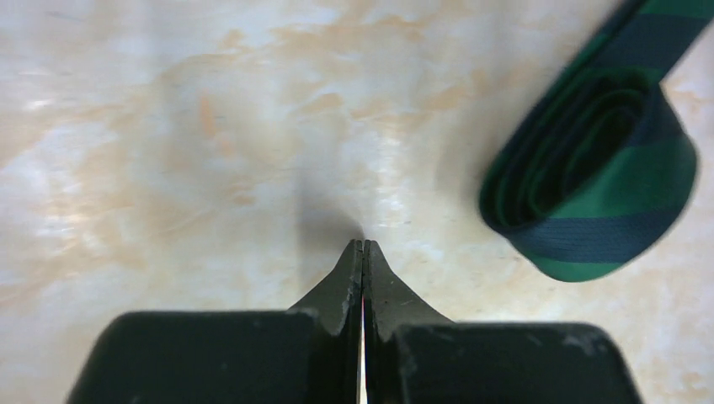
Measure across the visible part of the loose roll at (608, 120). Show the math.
Real size ~ 6.7 cm
Edge pixels: (557, 79), (692, 188)
Size in the image = sqrt((692 - 557)**2 + (188 - 79)**2) = 174 px
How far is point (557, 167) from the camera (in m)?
0.141
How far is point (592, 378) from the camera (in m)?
0.030
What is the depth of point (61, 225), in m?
0.117
